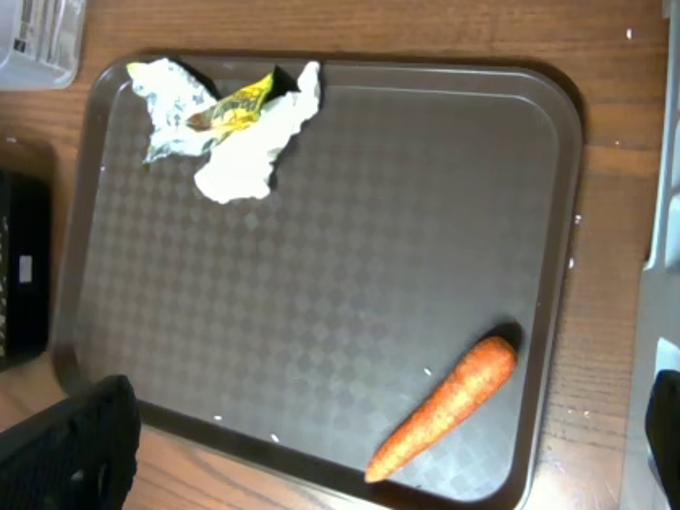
The sideways correction needed to align the end effector with the carrot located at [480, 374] is 5.9 cm to the right.
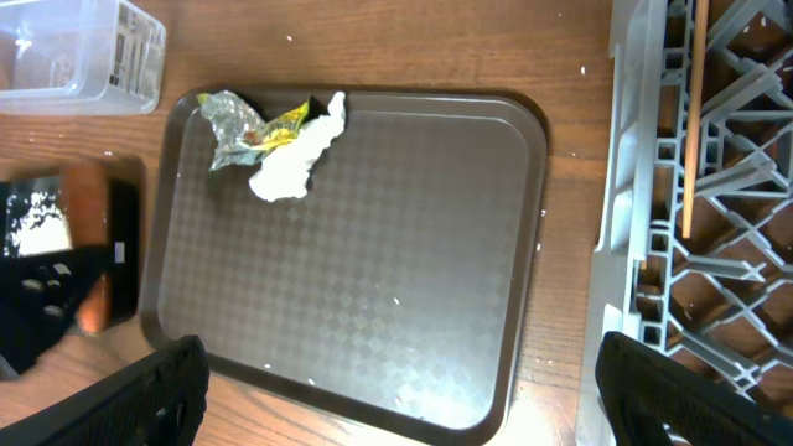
The sideways correction needed to align the end effector with the silver foil is 16.5 cm to the left.
